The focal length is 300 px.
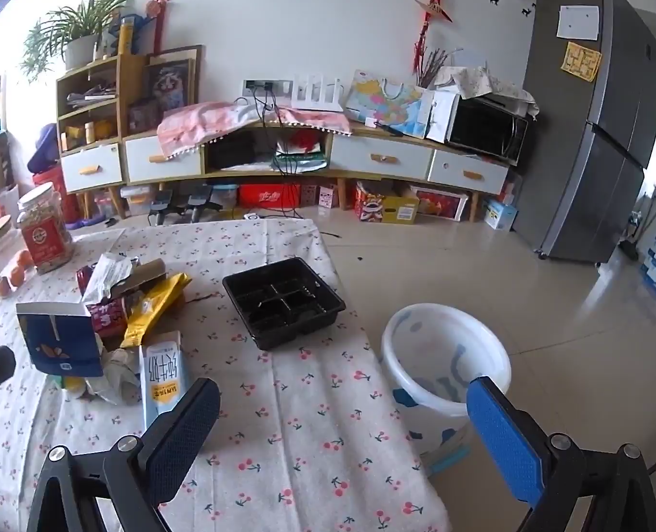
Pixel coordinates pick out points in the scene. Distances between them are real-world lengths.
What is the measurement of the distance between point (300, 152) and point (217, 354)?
1.108 m

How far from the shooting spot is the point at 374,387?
0.291m

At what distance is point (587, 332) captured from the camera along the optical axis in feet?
2.871

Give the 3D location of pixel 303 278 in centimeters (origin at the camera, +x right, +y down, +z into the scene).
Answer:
(-3.3, 1.6, 40.3)

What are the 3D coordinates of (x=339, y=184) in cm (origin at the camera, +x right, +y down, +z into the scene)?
(4.9, -38.6, 136.2)

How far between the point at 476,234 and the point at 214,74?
157.7 cm

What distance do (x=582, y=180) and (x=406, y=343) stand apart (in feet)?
4.584

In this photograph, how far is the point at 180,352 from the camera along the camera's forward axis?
0.844 feet

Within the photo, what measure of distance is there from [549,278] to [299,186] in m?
1.321

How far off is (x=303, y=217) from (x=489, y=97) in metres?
1.116

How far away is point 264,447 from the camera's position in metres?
0.221

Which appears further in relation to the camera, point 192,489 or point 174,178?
point 174,178

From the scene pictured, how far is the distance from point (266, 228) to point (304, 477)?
1.394 ft

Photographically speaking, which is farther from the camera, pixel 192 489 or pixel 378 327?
pixel 378 327

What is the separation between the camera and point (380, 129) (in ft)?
4.131

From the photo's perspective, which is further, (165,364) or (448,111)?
(448,111)

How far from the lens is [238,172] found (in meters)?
1.218

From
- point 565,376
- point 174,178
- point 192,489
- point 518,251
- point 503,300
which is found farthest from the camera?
point 518,251

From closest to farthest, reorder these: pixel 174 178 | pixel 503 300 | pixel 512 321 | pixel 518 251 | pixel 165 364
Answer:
1. pixel 165 364
2. pixel 512 321
3. pixel 503 300
4. pixel 174 178
5. pixel 518 251

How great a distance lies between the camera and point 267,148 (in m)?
1.313

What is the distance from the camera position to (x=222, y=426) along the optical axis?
9.16 inches

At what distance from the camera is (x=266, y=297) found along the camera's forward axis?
38.1cm

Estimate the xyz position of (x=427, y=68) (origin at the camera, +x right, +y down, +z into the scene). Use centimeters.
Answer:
(49.1, -104.6, 123.6)
